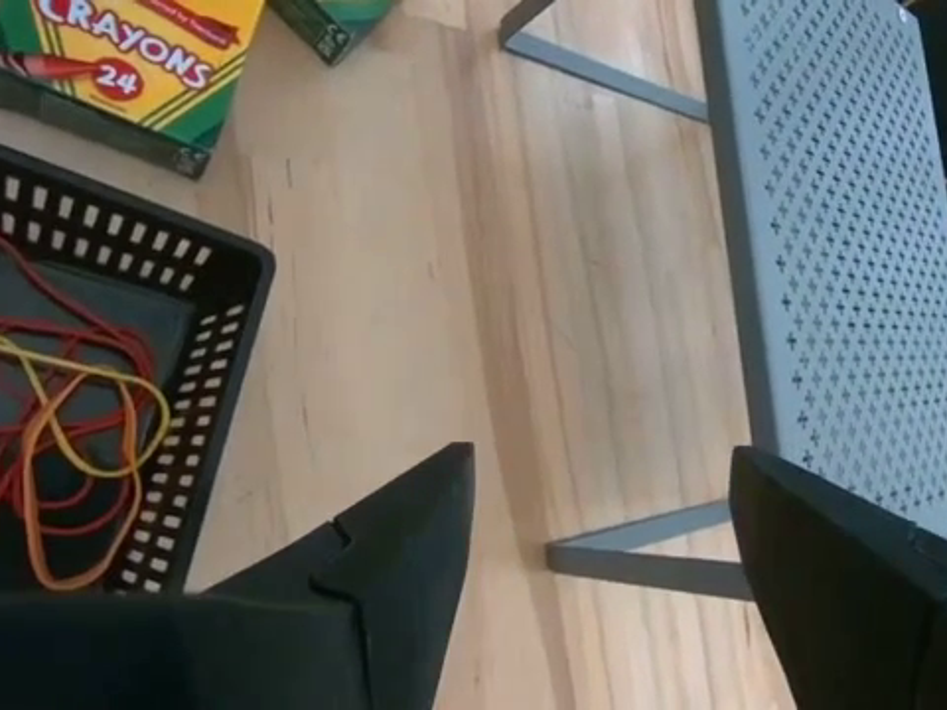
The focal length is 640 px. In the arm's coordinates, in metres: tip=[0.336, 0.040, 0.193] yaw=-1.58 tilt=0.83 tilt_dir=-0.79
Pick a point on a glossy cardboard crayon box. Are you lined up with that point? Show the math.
Glossy cardboard crayon box: pixel (119, 70)
Going straight down, the gripper lands at: (281, 479)
Error right in the image: about -0.078 m
Error up in the image: about 0.149 m
Image right, in the arm's axes = (cos(yaw), sin(yaw)) = (cos(-1.58), sin(-1.58)) = (-0.009, -1.000)
Image up, in the arm's axes = (-sin(yaw), cos(yaw)) = (1.000, -0.009)
Move = error right * image right + error up * image up = -0.078 * (-0.009, -1.000) + 0.149 * (1.000, -0.009) = (0.150, 0.077) m
Goal = tip + move = (0.336, 0.040) + (0.150, 0.077) = (0.486, 0.117) m
Length of the move = sqrt(0.150^2 + 0.077^2) = 0.169 m
Lined up (within 0.02 m)? 0.169 >= 0.02, so no
